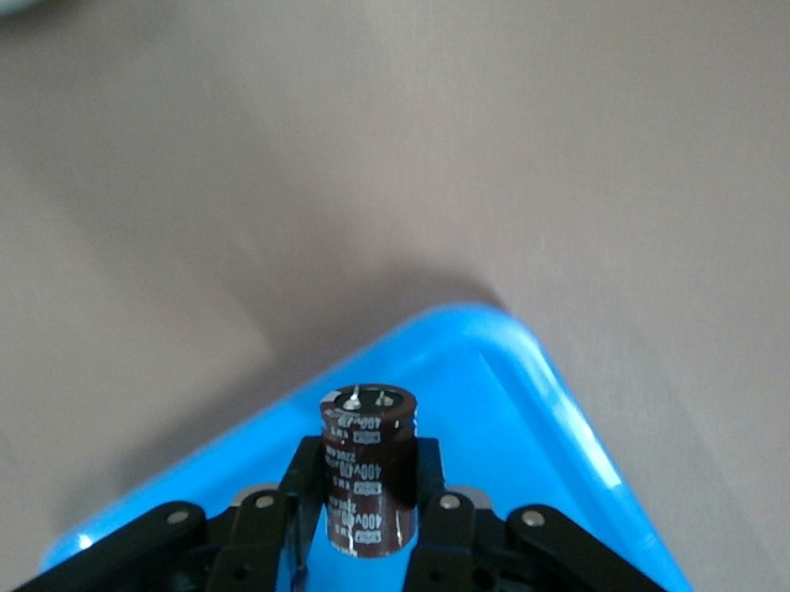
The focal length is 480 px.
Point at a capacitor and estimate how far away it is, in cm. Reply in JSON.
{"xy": [368, 438], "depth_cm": 13.4}
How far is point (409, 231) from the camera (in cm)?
20.8
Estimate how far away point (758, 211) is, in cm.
19.9
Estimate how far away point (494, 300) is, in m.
0.213
